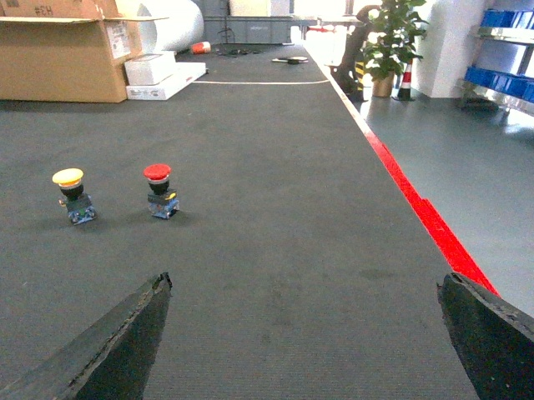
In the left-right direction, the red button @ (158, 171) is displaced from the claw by 0.18 m to the left.
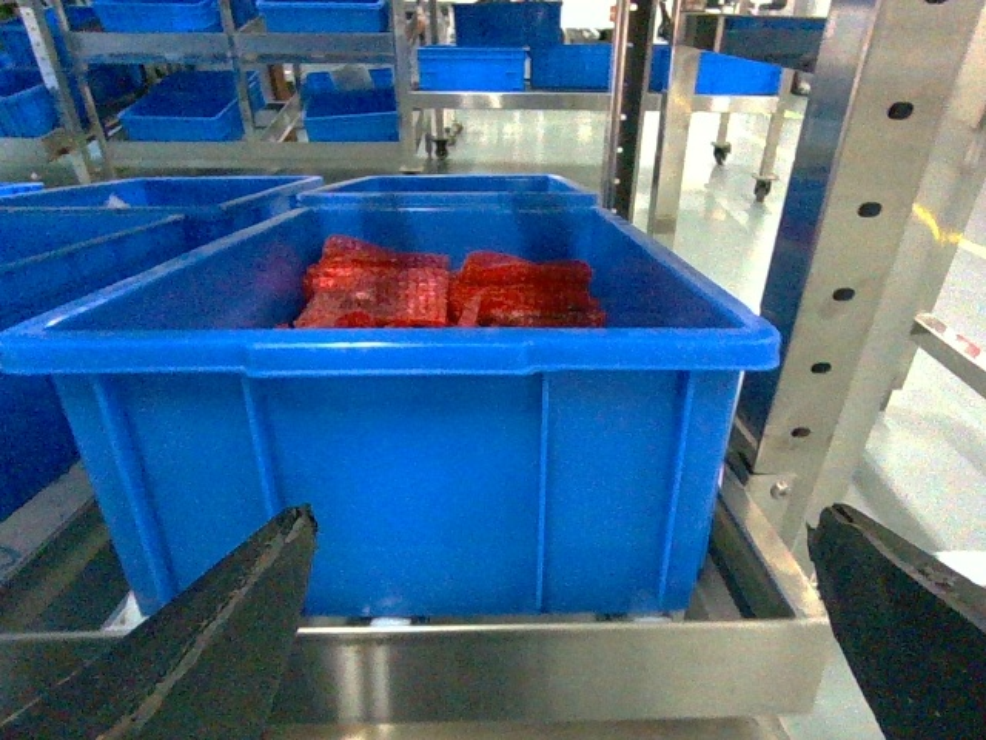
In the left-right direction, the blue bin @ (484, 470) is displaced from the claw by 0.02 m to the left.
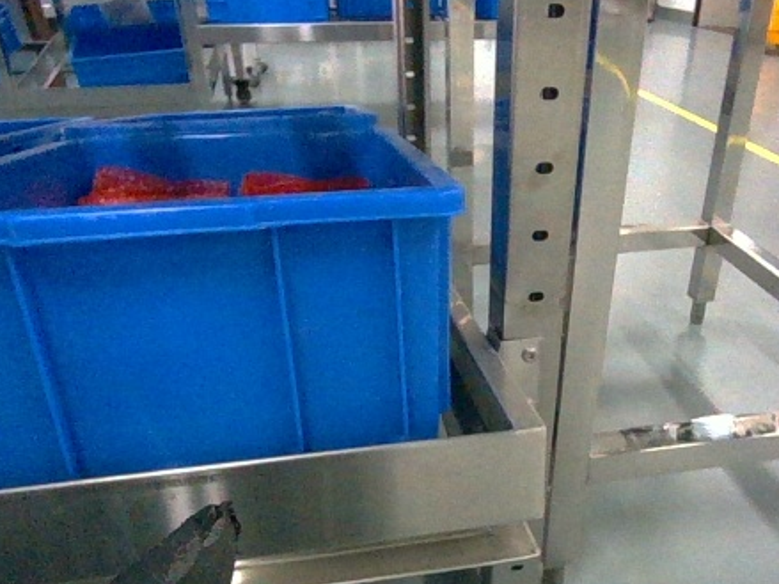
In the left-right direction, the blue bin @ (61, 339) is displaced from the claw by 0.23 m to the left.
